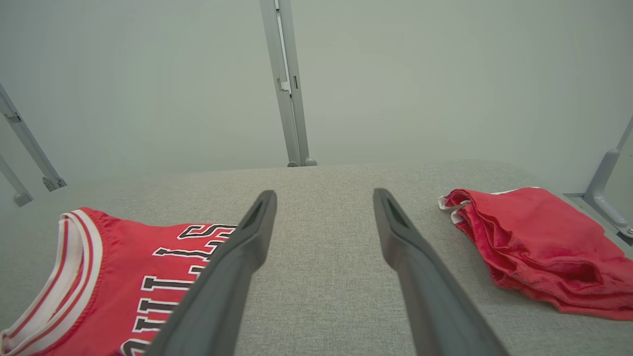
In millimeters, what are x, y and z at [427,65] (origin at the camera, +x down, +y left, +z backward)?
(-305, -300, -649)

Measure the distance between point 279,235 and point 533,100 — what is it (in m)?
0.80

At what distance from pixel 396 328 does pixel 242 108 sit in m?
0.71

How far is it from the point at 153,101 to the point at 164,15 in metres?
0.26

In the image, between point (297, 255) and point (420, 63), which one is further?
point (420, 63)

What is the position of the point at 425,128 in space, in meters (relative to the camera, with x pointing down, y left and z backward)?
(-0.150, -0.332, -0.734)

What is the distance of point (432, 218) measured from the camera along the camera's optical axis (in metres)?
0.32

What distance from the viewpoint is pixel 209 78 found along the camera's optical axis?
717mm

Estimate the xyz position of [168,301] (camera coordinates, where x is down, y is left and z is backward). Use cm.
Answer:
(10.9, 13.1, -21.3)

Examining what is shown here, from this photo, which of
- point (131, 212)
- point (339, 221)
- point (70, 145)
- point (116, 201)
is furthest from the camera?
point (70, 145)

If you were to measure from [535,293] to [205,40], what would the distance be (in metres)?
0.83

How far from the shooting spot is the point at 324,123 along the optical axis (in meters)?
0.76

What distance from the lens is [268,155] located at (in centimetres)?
82.7

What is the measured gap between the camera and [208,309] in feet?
0.20

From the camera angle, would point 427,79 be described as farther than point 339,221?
Yes

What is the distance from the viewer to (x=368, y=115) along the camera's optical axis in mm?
735

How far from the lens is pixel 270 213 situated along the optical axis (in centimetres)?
9.9

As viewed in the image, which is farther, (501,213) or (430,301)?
(501,213)

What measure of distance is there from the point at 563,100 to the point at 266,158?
0.89m

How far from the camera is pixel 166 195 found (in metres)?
0.44

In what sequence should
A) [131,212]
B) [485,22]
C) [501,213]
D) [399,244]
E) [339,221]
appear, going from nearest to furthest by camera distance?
[399,244]
[501,213]
[339,221]
[131,212]
[485,22]

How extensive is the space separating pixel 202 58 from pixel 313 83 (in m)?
0.33

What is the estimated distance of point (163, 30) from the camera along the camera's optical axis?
66.3cm
